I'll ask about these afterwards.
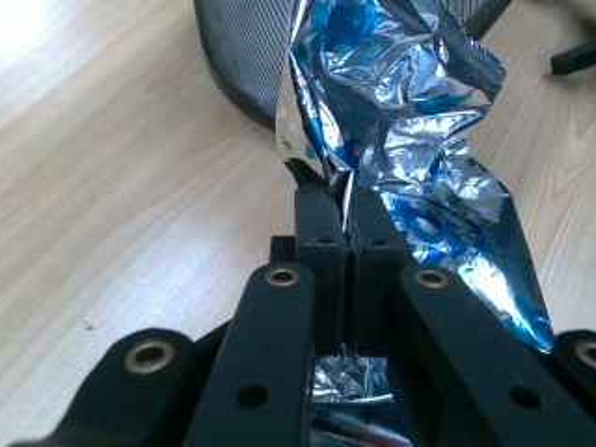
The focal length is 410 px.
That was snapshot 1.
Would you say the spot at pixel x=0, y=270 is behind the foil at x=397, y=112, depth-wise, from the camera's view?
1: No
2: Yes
2
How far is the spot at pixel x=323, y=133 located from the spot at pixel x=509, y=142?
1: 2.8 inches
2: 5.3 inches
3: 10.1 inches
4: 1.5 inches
3
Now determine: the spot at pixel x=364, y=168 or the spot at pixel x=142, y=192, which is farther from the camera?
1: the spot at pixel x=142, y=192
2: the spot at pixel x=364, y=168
1
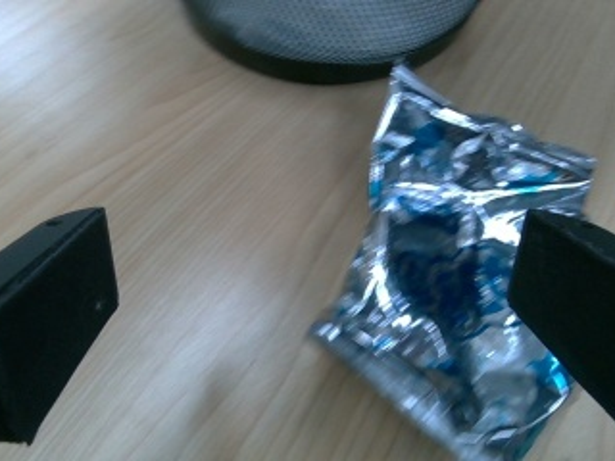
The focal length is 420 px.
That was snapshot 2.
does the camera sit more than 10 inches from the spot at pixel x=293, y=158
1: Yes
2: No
2
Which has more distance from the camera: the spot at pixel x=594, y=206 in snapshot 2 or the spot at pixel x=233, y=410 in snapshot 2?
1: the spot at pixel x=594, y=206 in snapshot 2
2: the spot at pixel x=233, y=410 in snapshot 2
1
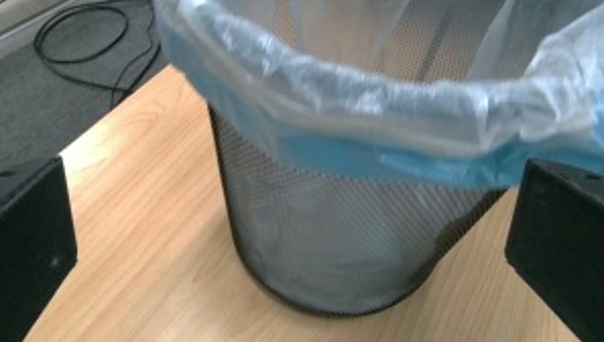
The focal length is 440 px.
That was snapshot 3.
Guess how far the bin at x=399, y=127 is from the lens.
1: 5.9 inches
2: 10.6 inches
1
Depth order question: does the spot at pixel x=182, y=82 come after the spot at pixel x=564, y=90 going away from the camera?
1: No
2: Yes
2
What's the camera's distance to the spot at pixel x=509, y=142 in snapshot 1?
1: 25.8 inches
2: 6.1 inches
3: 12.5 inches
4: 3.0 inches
3
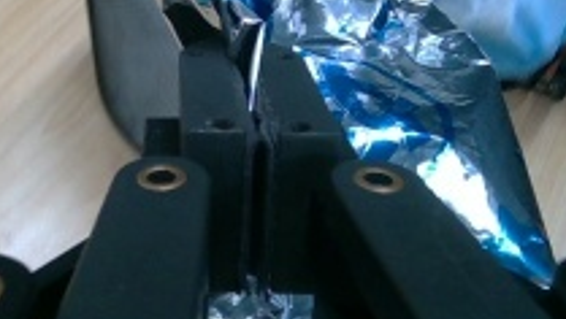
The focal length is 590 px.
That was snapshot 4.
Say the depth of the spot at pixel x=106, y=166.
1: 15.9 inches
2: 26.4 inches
1
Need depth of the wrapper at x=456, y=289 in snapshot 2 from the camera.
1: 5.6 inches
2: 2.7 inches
1
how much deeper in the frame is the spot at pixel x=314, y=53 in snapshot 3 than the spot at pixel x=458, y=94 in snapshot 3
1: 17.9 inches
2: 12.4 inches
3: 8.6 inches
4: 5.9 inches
3
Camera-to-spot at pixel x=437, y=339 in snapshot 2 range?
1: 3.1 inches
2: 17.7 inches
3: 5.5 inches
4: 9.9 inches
3
